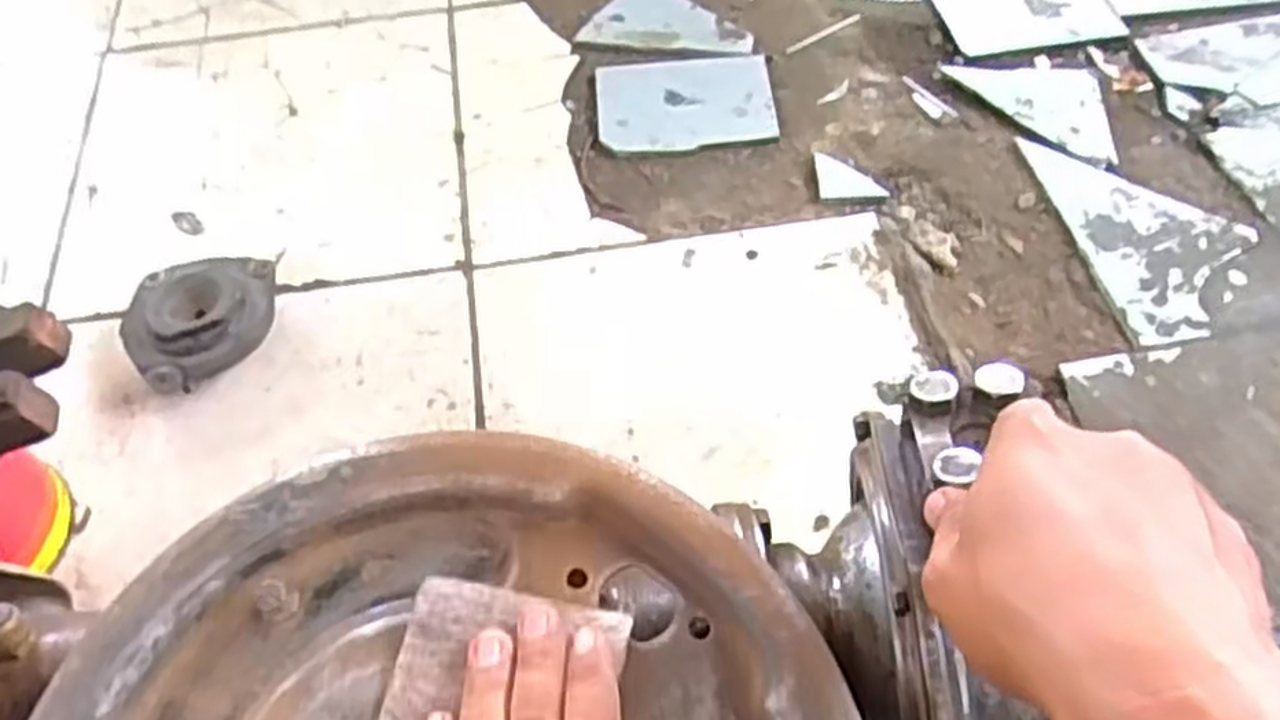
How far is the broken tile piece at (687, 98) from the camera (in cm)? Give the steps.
Opposite edges: (596, 113), (774, 99)
Actual size ≈ 19.1 cm
Apparent size = √((774 - 596)² + (113 - 99)²) = 179 px
Focal length ≈ 980 px
Distance = focal length × actual size / apparent size = 980 × 19.1 / 179 = 104.6 cm
